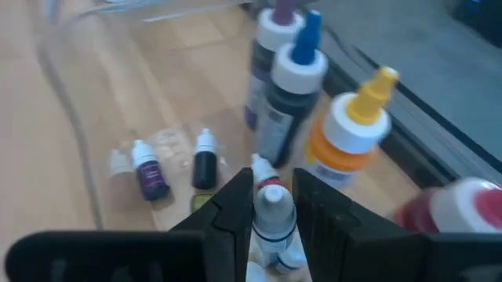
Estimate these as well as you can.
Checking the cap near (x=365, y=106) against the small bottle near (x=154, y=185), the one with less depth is the cap.
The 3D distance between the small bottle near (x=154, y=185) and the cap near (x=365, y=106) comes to 0.14 m.
